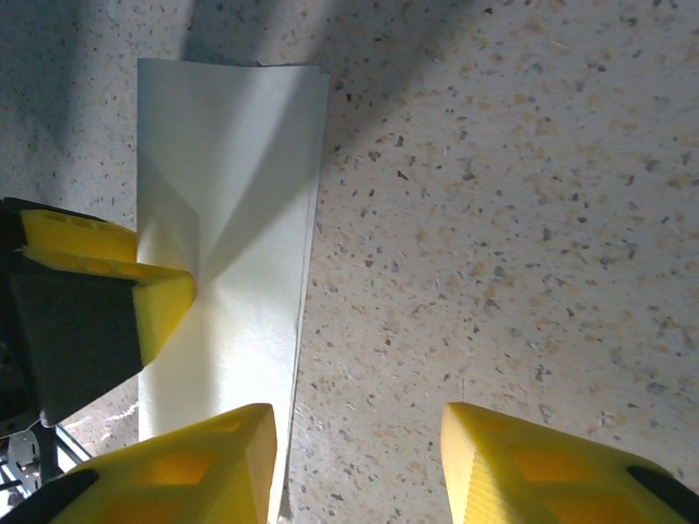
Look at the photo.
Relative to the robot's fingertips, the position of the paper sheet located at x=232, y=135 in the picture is higher.
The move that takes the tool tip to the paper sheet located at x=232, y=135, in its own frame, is 5.0 cm left, 4.3 cm up and 10.9 cm forward.
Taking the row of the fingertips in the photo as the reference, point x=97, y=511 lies below it.
